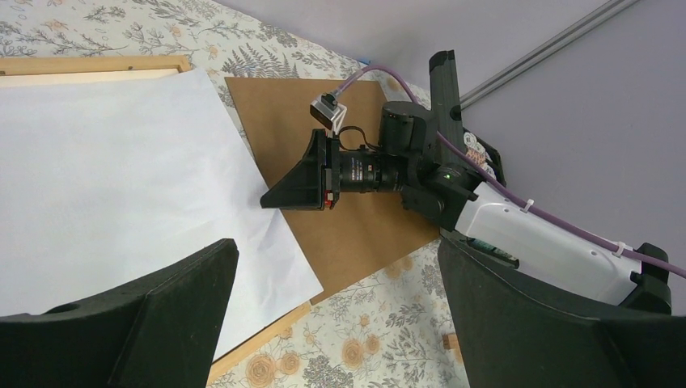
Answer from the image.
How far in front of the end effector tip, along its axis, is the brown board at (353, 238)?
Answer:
0.249 metres.
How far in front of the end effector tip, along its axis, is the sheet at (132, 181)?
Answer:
0.200 metres.
